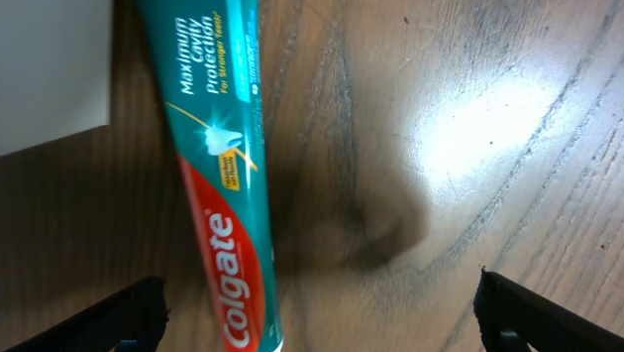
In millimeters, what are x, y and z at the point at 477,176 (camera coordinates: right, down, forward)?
(58, 0, 111)

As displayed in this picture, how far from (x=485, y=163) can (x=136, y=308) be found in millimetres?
114

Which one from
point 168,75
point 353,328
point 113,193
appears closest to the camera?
point 168,75

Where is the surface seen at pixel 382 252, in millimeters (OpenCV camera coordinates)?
(26, 28, 119)

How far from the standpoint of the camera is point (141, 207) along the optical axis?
0.363 feet

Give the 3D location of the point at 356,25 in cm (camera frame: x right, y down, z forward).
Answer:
(1.3, -4.4, 9.4)

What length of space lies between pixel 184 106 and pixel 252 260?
0.048 m

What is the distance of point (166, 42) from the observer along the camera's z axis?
0.277 feet

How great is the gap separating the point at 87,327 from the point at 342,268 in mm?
80

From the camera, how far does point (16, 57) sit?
0.094 meters

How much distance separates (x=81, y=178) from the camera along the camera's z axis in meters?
0.107

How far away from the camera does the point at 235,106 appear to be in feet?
0.284

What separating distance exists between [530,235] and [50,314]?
18.6 cm

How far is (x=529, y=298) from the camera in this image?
0.240 feet

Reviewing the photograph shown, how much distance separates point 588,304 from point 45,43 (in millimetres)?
216

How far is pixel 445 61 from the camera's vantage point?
0.098 metres

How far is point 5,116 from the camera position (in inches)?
3.93

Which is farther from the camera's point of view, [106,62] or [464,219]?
[464,219]

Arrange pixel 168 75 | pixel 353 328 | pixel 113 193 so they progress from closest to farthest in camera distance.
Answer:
pixel 168 75
pixel 113 193
pixel 353 328

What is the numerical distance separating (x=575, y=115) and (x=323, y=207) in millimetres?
89

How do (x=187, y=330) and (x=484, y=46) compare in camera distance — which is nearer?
(x=484, y=46)

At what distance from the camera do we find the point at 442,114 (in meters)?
0.104
